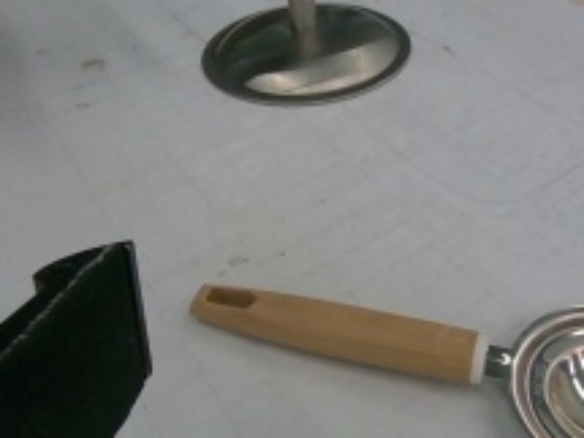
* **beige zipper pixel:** can't see any beige zipper
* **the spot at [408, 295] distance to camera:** 25.1 cm
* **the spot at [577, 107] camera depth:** 34.0 cm
